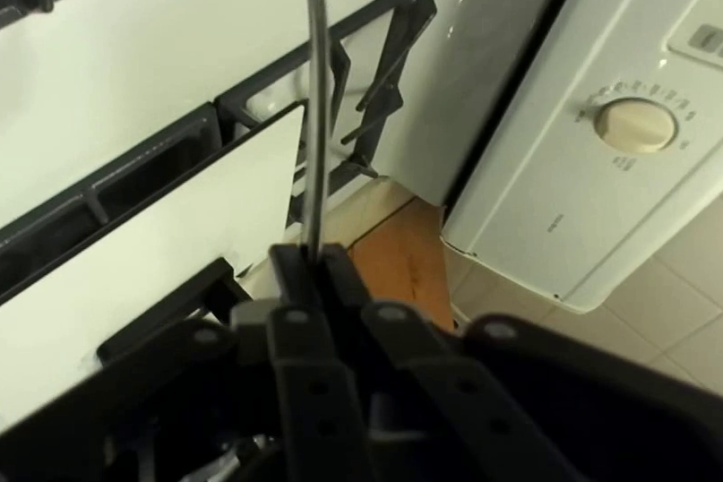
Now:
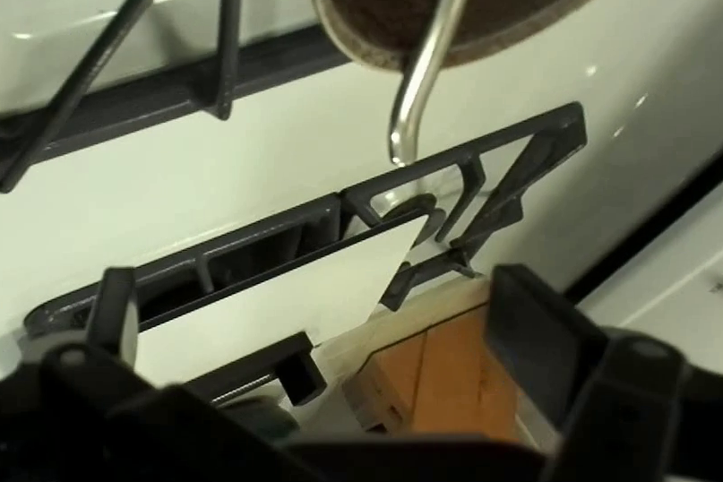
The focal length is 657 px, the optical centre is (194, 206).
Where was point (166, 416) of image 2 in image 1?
on the gripper
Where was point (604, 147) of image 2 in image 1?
[454, 13]
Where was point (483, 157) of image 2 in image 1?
[343, 42]
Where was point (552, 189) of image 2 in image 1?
[423, 72]
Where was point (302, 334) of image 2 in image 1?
[221, 260]
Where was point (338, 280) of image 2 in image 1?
[238, 193]
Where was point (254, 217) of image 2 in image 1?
[135, 140]
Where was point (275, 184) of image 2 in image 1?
[143, 99]
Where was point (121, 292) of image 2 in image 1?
on the gripper
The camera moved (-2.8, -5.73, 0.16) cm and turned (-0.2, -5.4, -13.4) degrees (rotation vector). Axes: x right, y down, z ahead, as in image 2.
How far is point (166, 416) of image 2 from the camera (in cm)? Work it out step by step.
Same point in image 1: it moves with the camera, so can't triangulate
Depth ≈ 9.2 cm
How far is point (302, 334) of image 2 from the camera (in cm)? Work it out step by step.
Same point in image 1: (221, 260)
Lens distortion: small
With the camera's turn undone = (221, 260) rotated by (0.2, 5.4, 13.4) degrees = (270, 270)
Shift in y = 270 - 334 = -64 px
Pixels from centre = 270 - 206 = 64 px
Depth = (focal length · move down - pixels from centre · move ahead) / shift = (657 · (-5.73) - 64 · 0.16) / (-64) = (-3764.61 - 10.24) / (-64) = -3774.85 / (-64) = 59.0 cm
